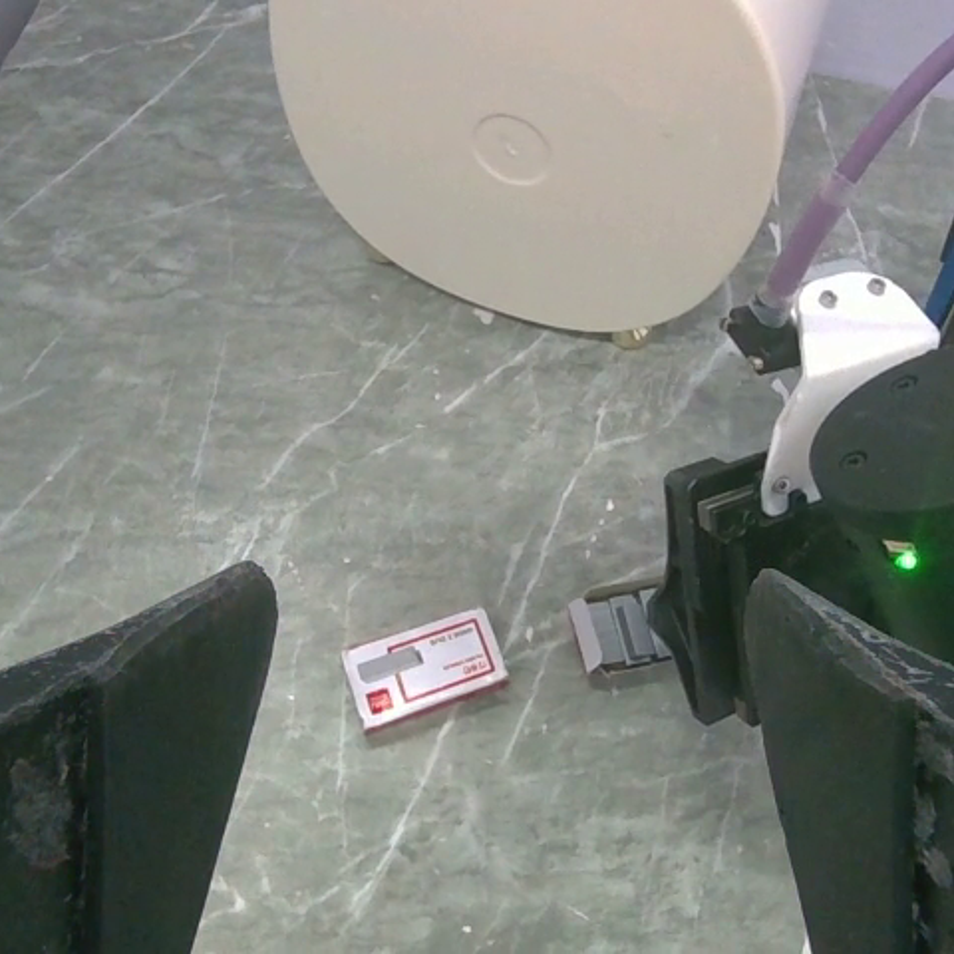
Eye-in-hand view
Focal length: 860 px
Could you estimate how far the green light at (907,559) is from the fingertips of the gripper?
=> Around 88 mm to the green light at (907,559).
